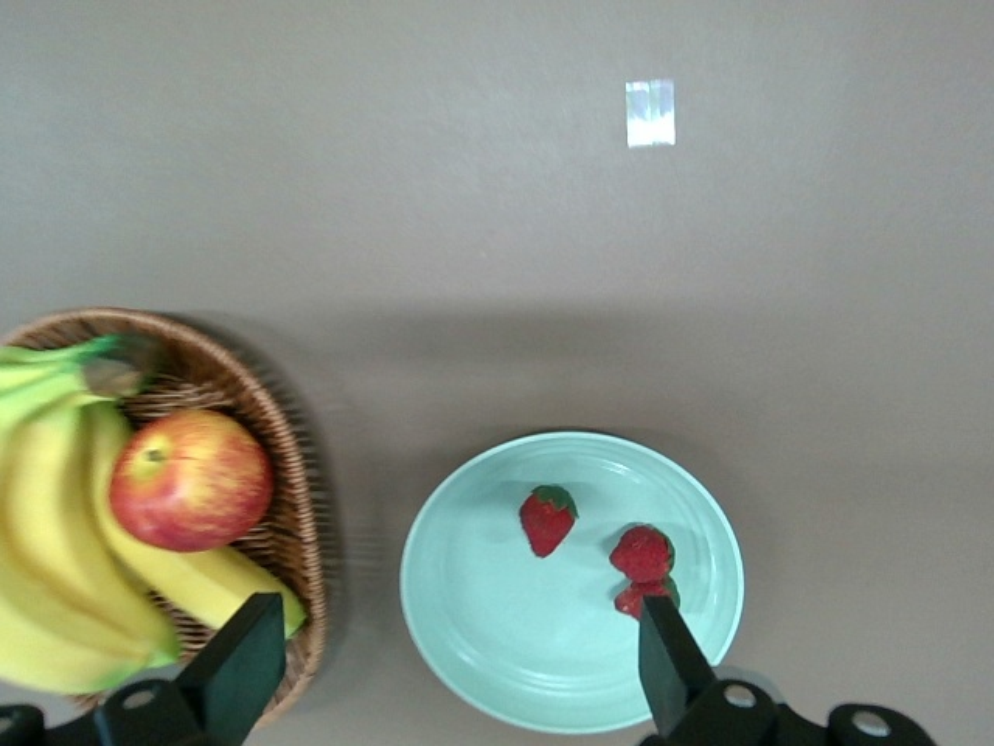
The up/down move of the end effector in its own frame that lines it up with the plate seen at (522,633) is 11.8 cm down.
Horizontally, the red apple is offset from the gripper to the left.
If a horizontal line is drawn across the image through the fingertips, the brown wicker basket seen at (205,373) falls above it.
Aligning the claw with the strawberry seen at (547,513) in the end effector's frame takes 3.5 cm right and 2.5 cm down.
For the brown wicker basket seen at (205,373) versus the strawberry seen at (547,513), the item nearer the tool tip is the strawberry.
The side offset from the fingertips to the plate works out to 2.3 cm right.
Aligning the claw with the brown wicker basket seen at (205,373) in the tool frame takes 15.8 cm left and 5.0 cm up.
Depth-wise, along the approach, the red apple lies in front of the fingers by 13.0 cm.
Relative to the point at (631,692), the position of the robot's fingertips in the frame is higher.
